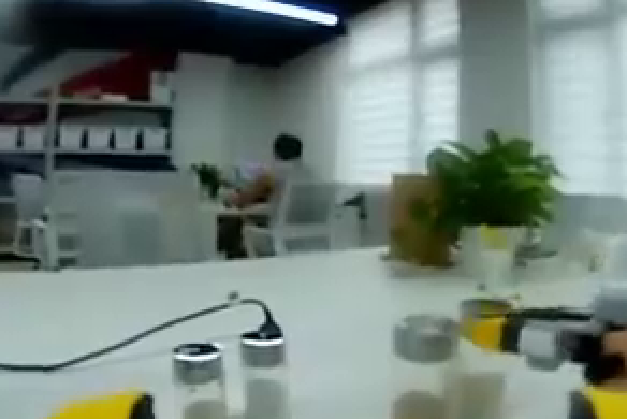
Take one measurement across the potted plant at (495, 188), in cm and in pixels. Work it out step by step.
Physical span ≈ 33.6 cm
Edge pixels: (435, 220), (551, 159)
Apparent span = √((551 - 435)² + (220 - 159)²) = 131 px
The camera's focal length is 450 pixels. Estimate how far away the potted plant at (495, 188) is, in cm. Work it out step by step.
Distance = focal length · physical span / apparent span = 450 · 33.6 / 131 = 115.4 cm
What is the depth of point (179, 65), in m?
4.894
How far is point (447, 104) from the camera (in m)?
3.437
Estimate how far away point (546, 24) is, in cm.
265.6
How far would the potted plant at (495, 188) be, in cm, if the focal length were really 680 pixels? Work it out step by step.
Distance = focal length · physical span / apparent span = 680 · 33.6 / 131 = 174.4 cm
